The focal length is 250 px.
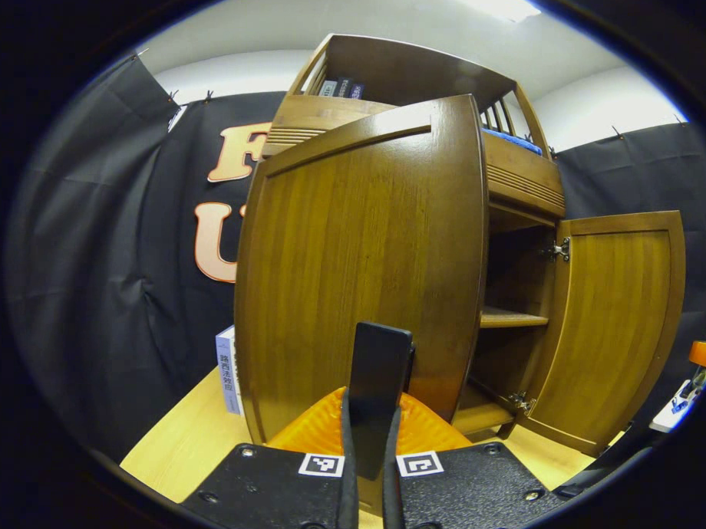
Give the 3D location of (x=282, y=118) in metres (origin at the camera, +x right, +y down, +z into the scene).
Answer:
(-0.109, -0.249, 0.298)

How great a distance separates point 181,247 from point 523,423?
124.0 cm

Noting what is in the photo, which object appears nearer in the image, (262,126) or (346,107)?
(346,107)

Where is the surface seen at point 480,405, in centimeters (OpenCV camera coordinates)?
(31.9, 41.1, 46.8)

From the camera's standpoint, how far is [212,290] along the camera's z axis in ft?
2.665

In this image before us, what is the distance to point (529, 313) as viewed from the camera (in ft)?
1.403

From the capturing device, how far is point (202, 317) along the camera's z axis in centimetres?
81.1

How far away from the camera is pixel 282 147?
11.58 inches

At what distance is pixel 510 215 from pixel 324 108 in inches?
14.86

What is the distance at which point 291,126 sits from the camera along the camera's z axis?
0.298 metres

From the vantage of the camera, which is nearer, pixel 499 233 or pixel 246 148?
pixel 499 233

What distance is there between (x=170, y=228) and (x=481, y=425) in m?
1.220

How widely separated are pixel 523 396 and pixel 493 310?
0.254m

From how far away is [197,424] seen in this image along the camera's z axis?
0.375 m

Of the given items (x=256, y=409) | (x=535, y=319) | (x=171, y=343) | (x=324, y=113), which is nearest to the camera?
(x=256, y=409)

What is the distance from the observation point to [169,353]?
0.743 metres

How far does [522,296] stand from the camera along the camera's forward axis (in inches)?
17.97

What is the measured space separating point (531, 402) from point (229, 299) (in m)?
0.983

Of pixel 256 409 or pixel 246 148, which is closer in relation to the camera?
pixel 256 409

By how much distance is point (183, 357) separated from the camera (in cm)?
78.8

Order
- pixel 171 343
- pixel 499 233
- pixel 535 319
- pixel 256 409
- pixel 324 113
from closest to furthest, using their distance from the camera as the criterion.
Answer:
pixel 256 409, pixel 324 113, pixel 535 319, pixel 499 233, pixel 171 343

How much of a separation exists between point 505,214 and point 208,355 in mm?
1109

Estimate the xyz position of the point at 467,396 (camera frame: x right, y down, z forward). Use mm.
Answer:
(311, 414, 531)
